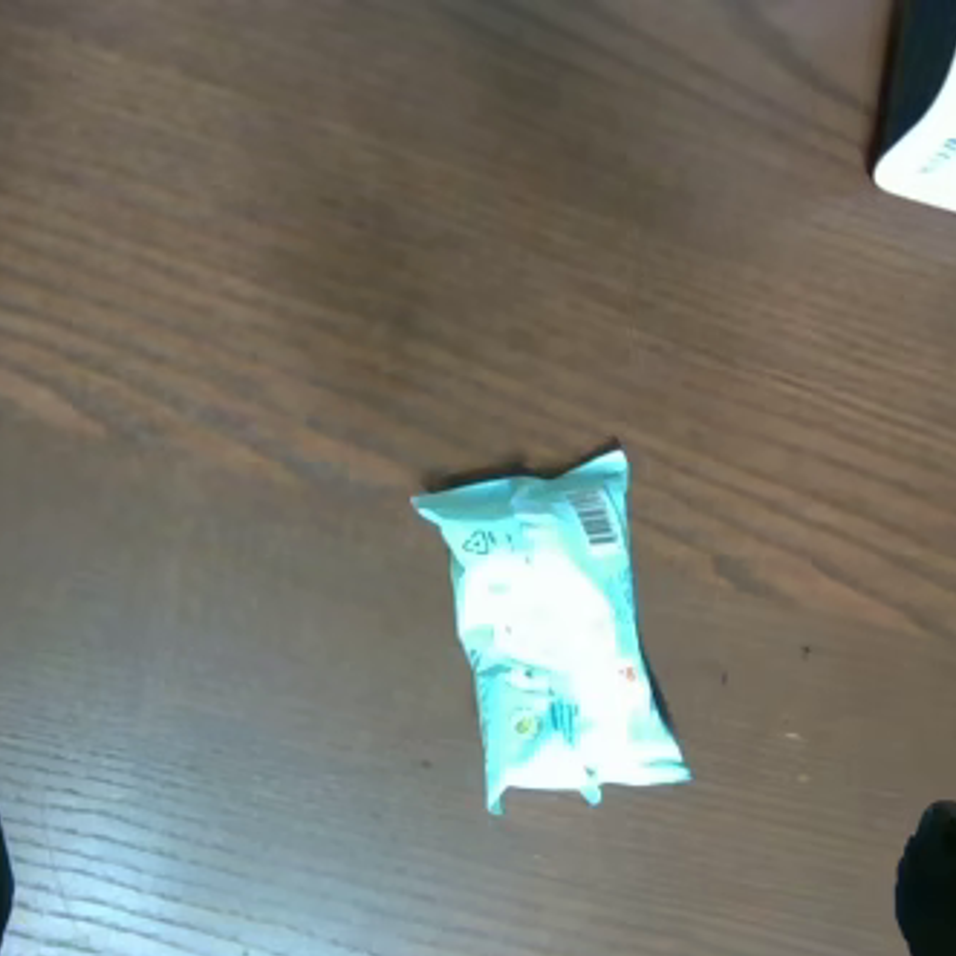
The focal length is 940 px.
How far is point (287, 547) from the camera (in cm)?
35.2
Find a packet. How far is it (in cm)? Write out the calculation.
Position in the image: (535, 532)
Opposite edges: (468, 659), (634, 620)
Size in the image = sqrt((634 - 468)**2 + (659 - 620)**2) = 171 px
True size ~ 6.1 cm
Distance from the camera = focal length * true size / size in the image = 940 * 6.1 / 171 = 33.5 cm
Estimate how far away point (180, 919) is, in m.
0.339
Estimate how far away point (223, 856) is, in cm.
34.3
